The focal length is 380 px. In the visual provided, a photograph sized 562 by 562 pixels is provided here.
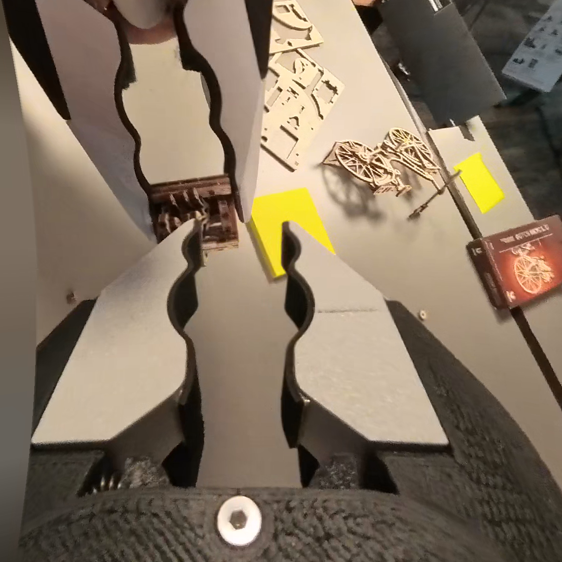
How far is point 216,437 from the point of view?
28.6 cm

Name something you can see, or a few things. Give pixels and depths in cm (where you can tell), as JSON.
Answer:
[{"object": "yellow note", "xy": [280, 223]}, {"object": "finished wooden bicycle", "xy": [379, 160], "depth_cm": 44.3}]

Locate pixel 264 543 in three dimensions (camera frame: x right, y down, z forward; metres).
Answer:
(-0.003, 0.033, 0.050)

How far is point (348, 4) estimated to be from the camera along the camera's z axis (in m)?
0.538

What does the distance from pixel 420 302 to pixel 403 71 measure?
41.7cm

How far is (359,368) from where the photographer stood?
0.080 m

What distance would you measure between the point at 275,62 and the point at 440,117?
312mm

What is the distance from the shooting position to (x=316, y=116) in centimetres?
43.4

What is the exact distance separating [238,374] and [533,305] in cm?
45.5

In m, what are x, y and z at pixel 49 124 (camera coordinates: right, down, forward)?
(-0.186, -0.126, 0.275)

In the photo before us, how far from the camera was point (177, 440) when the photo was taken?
2.98 inches

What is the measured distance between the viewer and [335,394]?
2.92 inches

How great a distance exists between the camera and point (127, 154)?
5.73 inches

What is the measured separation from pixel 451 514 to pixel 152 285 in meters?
0.077

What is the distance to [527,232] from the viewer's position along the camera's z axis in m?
0.569
